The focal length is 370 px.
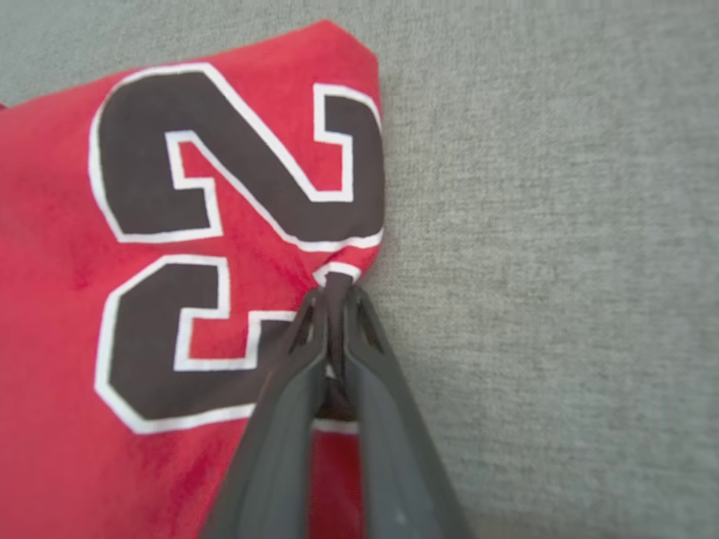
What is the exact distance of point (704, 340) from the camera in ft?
0.262

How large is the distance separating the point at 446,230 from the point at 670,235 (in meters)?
0.047

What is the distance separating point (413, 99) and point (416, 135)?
0.012m

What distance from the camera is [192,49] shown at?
13.2 centimetres

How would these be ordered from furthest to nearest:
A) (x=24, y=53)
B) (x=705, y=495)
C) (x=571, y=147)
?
(x=24, y=53) > (x=571, y=147) > (x=705, y=495)

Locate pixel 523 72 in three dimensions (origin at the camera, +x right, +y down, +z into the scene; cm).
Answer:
(4.4, -5.3, 10.2)

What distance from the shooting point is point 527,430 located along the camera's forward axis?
0.082 m

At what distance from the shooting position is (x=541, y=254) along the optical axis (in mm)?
90

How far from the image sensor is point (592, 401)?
0.266 feet

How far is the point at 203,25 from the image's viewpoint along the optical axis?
0.134 m

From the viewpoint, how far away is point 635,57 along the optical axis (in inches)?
3.84

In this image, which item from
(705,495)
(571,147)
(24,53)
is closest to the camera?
(705,495)

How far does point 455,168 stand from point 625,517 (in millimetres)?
83

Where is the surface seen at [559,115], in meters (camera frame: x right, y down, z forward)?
(0.050, -0.039, 0.097)

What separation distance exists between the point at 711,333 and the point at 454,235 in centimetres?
5.5

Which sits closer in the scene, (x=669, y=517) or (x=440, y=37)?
(x=669, y=517)

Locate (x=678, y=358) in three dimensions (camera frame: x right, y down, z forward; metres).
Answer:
(0.065, 0.018, 0.080)

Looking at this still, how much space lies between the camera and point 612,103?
9.5 cm

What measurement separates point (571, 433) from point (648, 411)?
0.050ft

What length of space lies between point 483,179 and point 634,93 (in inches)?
1.64

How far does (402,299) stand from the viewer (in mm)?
94

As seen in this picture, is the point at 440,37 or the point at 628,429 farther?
the point at 440,37

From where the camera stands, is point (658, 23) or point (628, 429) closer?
point (628, 429)
